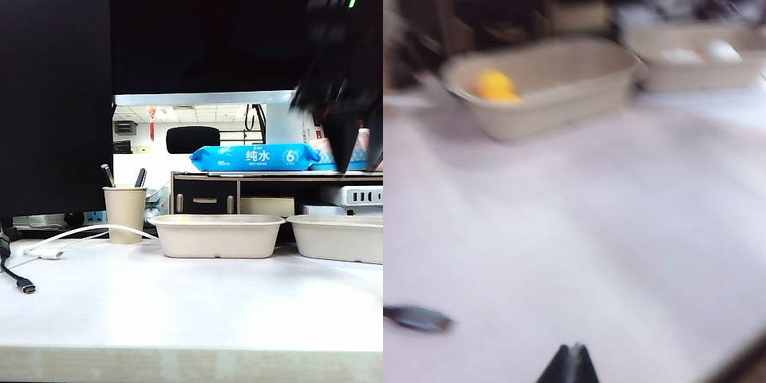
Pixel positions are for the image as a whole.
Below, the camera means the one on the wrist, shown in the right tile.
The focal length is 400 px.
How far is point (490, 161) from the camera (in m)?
0.34
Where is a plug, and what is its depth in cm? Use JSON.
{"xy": [412, 318], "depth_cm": 21.9}
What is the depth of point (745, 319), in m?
0.24
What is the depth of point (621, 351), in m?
0.22
